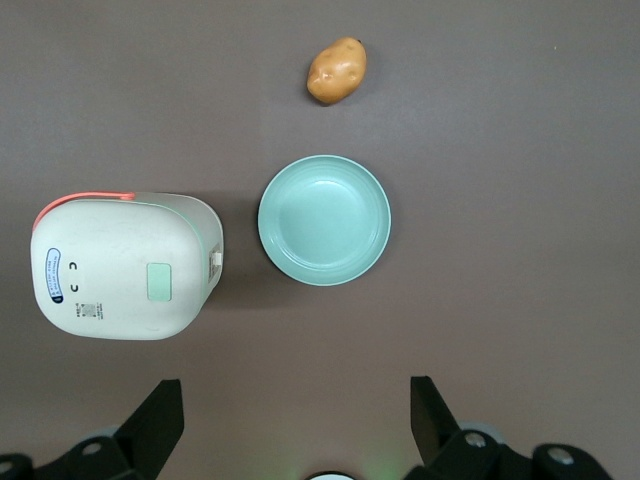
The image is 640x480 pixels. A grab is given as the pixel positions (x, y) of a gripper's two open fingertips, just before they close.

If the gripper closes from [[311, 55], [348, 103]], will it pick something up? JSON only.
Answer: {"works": true}

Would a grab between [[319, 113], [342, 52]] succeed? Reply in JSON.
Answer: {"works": false, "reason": "finger_hits_object"}

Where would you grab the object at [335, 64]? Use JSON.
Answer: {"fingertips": [[317, 47], [357, 98]]}

